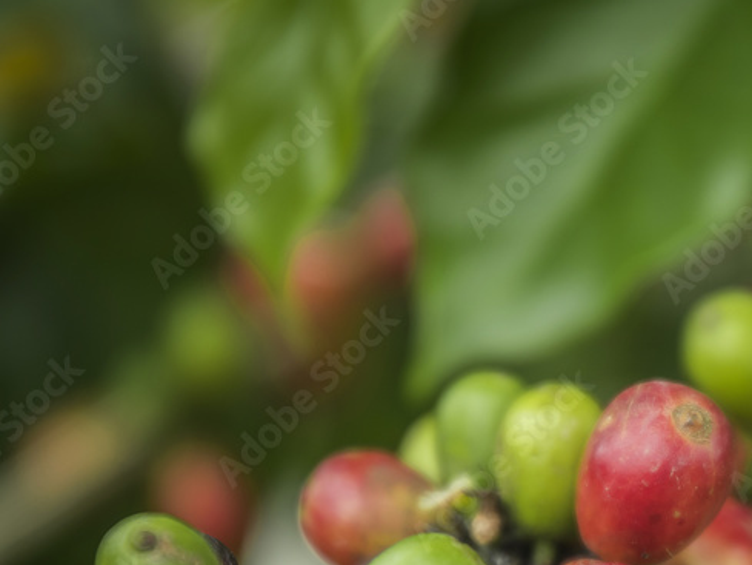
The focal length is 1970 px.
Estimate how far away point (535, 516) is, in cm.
17.6
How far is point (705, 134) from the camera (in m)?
0.24
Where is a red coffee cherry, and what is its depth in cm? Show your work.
Pixel: (654, 473)
Endpoints: (609, 561), (695, 390)
Apparent size = sqrt((695 - 609)^2 + (561 - 390)^2) = 191 px
True size: about 1.6 cm
Depth = focal length * true size / apparent size = 1970 * 1.6 / 191 = 16.5 cm
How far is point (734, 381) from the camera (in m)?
0.20
